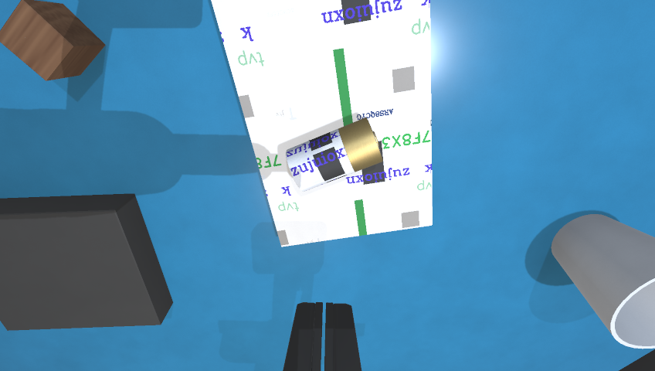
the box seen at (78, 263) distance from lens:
26.5 cm.
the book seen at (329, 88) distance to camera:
21.3 cm.
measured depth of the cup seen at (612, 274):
23.1 cm.
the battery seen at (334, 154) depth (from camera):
20.1 cm.
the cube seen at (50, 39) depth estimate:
18.5 cm.
